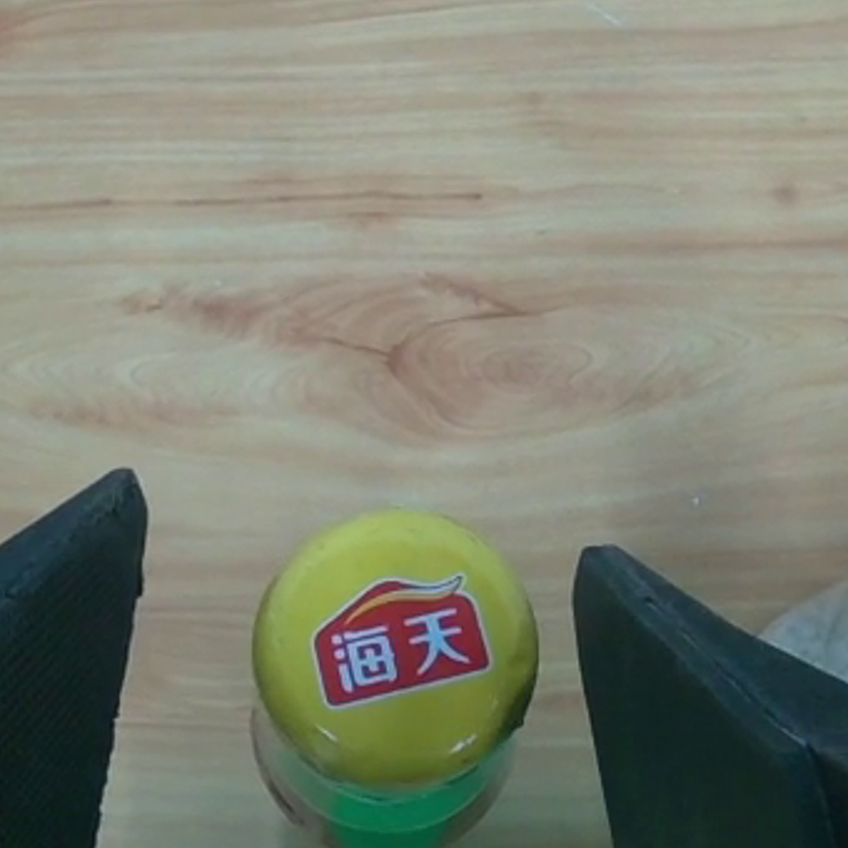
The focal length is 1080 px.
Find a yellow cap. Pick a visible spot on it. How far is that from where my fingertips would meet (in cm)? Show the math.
Where the fingertips would meet: pixel (353, 556), depth ≈ 14.9 cm
Yellow cap: pixel (395, 637), depth ≈ 12.1 cm
Ahead = object depth − fingertip depth = 12.1 − 14.9 = -2.8 cm
Right of the fingertips ≈ 0.5 cm
Down from the fingertips ≈ 0.6 cm
Distance = √(ahead² + right² + down²) = √((-2.8)² + 0.5² + 0.6²) = 2.9 cm
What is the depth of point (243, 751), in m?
0.300
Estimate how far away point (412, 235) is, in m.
0.355
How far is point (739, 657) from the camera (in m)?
0.103
